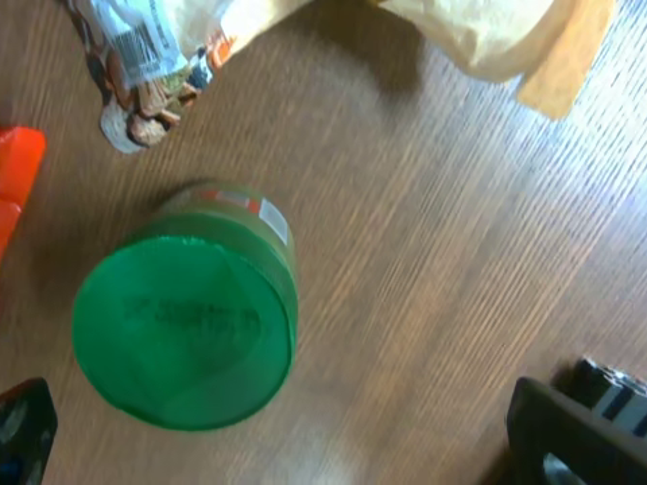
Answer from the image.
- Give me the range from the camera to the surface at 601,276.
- About 22.4 centimetres
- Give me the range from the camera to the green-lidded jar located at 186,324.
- About 12.4 centimetres
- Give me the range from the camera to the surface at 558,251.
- About 21.8 centimetres
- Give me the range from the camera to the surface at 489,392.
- About 24.1 centimetres
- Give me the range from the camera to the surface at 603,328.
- About 23.3 centimetres
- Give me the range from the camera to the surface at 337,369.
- About 22.9 centimetres
